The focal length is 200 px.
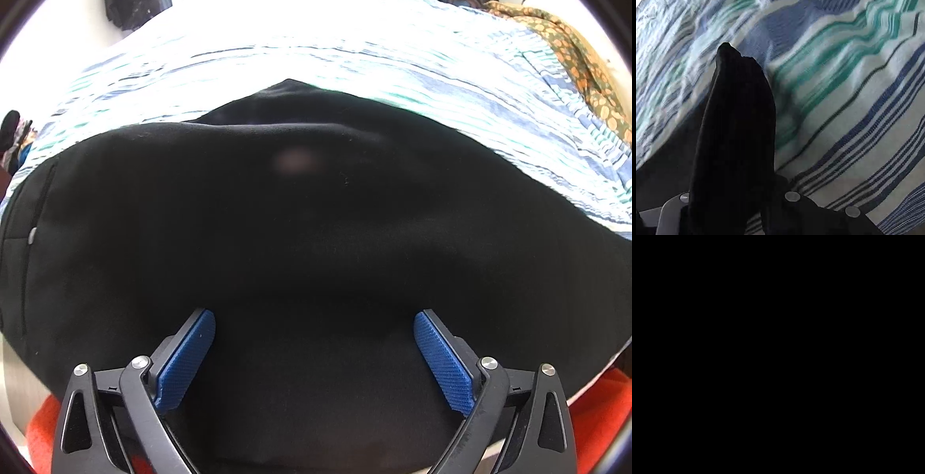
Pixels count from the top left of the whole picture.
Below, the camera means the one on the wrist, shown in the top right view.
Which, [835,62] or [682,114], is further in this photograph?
[682,114]

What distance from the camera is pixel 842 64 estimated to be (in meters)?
0.13

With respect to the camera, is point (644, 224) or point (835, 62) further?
point (835, 62)

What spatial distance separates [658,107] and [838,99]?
28.6cm

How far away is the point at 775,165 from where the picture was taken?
0.476 feet

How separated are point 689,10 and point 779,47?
37.5cm

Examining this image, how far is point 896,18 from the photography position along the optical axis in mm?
117

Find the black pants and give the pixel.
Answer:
(735,138)

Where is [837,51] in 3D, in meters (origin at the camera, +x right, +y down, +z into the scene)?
(0.043, -0.046, 0.134)

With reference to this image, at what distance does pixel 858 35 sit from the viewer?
0.462 feet

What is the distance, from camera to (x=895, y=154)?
9.5 centimetres

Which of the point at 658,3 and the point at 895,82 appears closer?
the point at 895,82

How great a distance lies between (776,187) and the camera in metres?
0.09

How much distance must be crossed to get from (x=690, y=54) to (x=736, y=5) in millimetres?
111

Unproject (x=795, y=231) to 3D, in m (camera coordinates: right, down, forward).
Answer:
(0.007, 0.043, 0.067)

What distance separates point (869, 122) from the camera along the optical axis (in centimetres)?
10.7

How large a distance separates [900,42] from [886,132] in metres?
0.06

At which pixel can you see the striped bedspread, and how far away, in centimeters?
(880, 31), 13.1 centimeters

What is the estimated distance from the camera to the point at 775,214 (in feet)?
0.24
